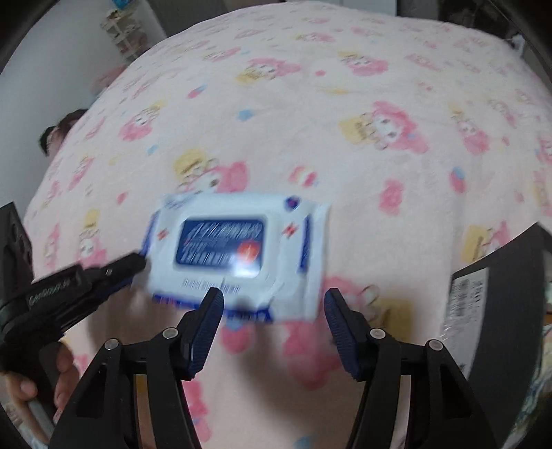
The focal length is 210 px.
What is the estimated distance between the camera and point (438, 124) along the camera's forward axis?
0.173m

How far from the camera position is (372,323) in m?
0.130

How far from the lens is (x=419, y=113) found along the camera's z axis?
181 millimetres

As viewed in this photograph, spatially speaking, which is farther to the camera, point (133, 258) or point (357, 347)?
point (133, 258)

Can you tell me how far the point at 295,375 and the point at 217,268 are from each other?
4.04 inches

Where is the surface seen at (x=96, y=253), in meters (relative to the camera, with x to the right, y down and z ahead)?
(-0.222, 0.022, 0.197)

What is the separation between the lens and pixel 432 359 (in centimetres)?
5.5

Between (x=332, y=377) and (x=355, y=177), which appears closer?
(x=332, y=377)

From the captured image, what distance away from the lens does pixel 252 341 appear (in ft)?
0.481

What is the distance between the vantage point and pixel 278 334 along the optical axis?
0.145 m

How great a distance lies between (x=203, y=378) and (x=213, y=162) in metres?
0.206

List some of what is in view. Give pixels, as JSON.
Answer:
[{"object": "white shelf", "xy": [127, 30]}, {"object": "white label", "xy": [470, 316]}]

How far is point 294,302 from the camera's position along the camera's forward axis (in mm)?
147

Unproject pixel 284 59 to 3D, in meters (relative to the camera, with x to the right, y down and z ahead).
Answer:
(0.018, -0.285, 0.257)

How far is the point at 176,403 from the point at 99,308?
0.721ft

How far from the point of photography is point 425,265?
135mm

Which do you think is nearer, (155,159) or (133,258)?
(133,258)

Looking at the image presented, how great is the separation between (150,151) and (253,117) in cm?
14.4
